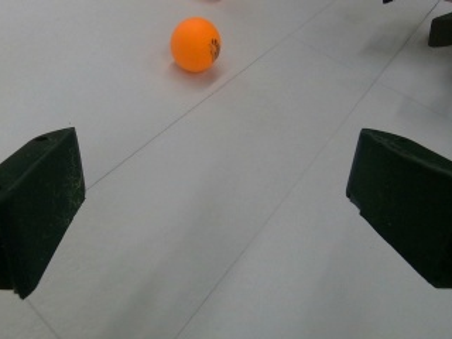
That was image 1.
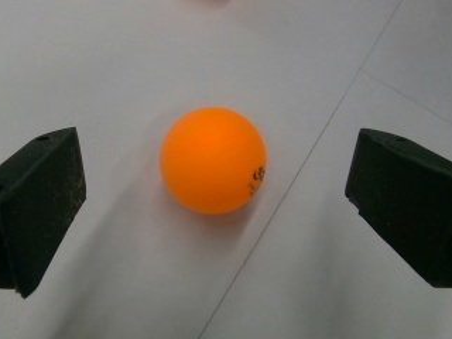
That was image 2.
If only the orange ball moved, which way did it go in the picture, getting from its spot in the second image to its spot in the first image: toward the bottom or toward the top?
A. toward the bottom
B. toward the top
B
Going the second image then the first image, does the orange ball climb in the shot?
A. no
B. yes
B
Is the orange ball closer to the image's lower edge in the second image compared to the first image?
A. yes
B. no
A
